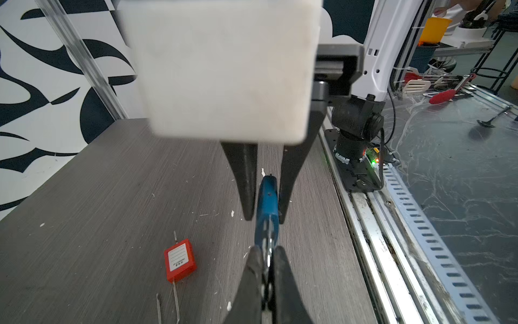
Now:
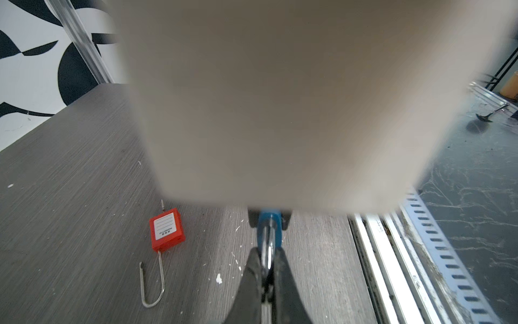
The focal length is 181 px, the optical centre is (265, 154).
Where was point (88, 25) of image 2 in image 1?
[105, 71]
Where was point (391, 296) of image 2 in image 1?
[398, 319]
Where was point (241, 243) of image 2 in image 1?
hidden
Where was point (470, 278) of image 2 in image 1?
[479, 297]
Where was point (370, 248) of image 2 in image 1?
[375, 269]
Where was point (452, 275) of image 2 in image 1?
[460, 294]
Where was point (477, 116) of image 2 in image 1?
[479, 122]
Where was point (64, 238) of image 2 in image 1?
[89, 272]
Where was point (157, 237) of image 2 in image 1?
[171, 268]
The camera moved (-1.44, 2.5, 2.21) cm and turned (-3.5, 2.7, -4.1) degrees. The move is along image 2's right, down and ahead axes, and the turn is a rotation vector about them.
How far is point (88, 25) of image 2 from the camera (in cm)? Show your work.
Same point in image 1: (105, 71)
Lens distortion: small, but non-square pixels can throw off triangulation
Depth ~ 55.6 cm
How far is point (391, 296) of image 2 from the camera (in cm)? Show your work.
Same point in image 1: (398, 319)
Lens distortion: small, but non-square pixels can throw off triangulation
Depth ~ 23.0 cm
